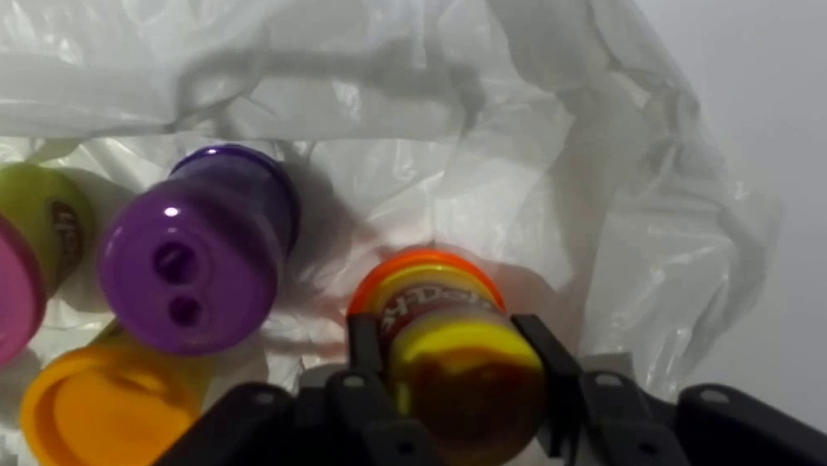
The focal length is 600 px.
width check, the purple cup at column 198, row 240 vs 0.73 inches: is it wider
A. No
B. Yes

B

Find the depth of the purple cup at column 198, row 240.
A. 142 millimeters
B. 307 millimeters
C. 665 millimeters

A

